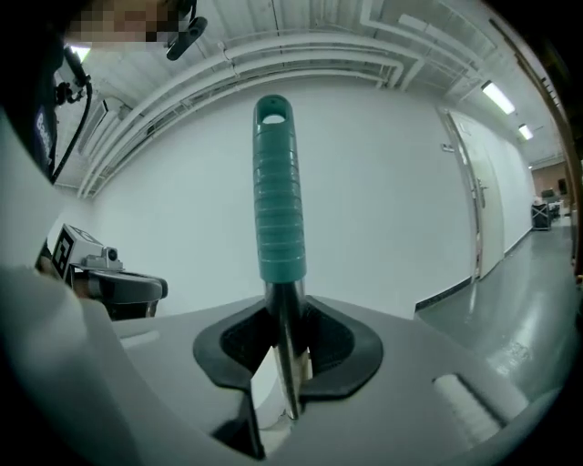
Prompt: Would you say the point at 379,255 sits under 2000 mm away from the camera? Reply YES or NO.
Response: YES.

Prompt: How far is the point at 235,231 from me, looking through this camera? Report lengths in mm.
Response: 994 mm.

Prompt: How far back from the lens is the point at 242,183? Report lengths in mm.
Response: 993 mm.

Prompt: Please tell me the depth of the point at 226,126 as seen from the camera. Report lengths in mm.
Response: 1024 mm.

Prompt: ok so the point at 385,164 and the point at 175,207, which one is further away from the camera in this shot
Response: The point at 175,207.

